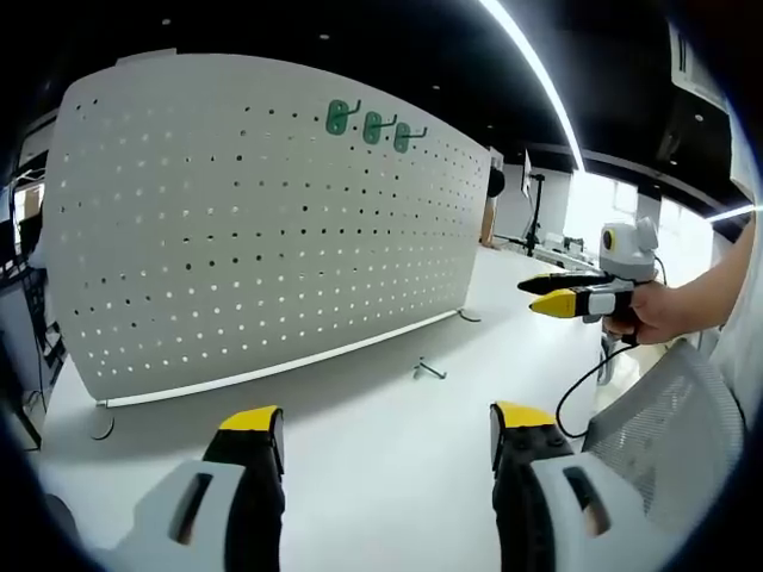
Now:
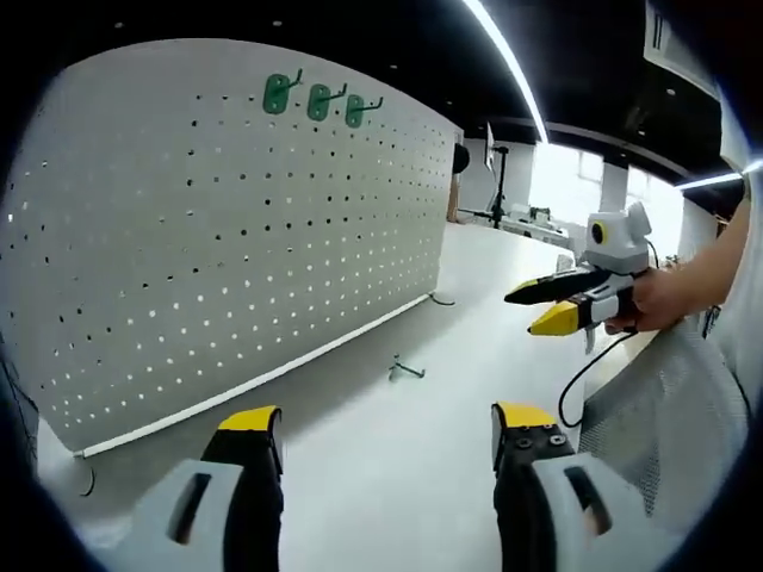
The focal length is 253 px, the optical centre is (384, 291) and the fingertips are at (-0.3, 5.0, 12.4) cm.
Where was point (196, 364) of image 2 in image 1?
[222, 342]
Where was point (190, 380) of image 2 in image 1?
[215, 356]
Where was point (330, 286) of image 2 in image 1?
[356, 291]
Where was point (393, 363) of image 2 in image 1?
[418, 363]
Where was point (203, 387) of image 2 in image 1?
[227, 365]
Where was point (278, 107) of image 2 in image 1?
[338, 129]
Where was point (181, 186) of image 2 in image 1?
[227, 186]
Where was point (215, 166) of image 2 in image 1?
[261, 172]
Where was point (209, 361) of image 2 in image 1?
[234, 342]
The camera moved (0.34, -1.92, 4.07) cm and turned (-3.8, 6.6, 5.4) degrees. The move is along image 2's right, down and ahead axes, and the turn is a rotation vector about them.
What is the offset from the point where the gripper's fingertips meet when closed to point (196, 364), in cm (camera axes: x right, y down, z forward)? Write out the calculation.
In image 1: (222, 342)
Lens distortion: too large to triangulate
Depth by eye ~ 19.6 cm
Right of the camera ~ -19.1 cm
Down from the camera ~ 7.4 cm
Offset = (right, down, depth) - fingertips = (-19.1, 7.4, 19.6) - (-0.3, 5.0, 12.4) = (-18.8, 2.4, 7.2) cm
Would closing now pinch that exact spot? no
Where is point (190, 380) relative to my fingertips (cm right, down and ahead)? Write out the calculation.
In image 1: (215, 356)
Lens distortion: too large to triangulate
Depth by eye ~ 19.2 cm
Right of the camera ~ -20.2 cm
Down from the camera ~ 9.3 cm
Offset = (right, down, depth) - fingertips = (-20.2, 9.3, 19.2) - (-0.3, 5.0, 12.4) = (-19.9, 4.3, 6.8) cm
Would closing now pinch that exact spot? no
